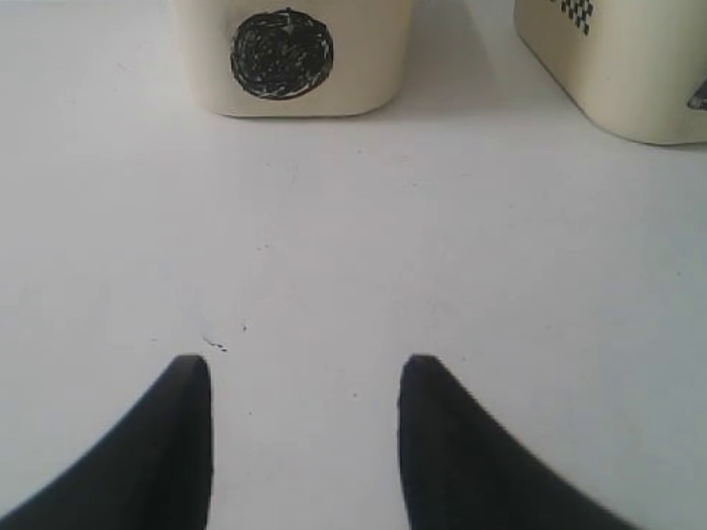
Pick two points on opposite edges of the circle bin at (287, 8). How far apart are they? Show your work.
Real size ~ 15.5 cm
Edge pixels: (172, 8), (412, 8)
Apparent size = 412 - 172 = 240 px
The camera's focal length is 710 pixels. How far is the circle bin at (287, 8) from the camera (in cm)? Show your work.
Depth = focal length * real size / apparent size = 710 * 15.5 / 240 = 45.9 cm
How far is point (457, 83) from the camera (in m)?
0.542
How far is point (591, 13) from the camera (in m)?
0.466
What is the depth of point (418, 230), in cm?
39.9
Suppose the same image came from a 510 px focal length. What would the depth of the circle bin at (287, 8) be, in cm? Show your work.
Depth = focal length * real size / apparent size = 510 * 15.5 / 240 = 32.9 cm
